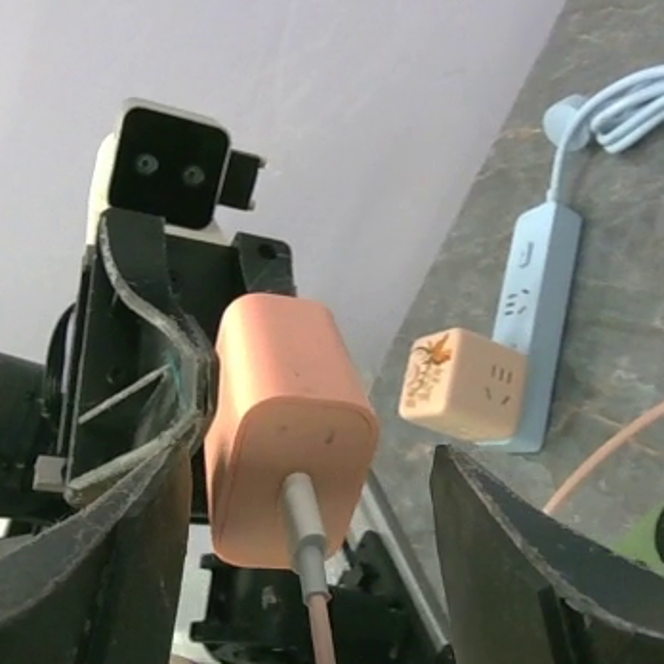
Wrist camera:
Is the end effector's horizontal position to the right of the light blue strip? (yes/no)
no

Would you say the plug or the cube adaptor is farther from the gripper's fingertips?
the cube adaptor

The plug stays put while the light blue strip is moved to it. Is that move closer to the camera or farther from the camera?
closer

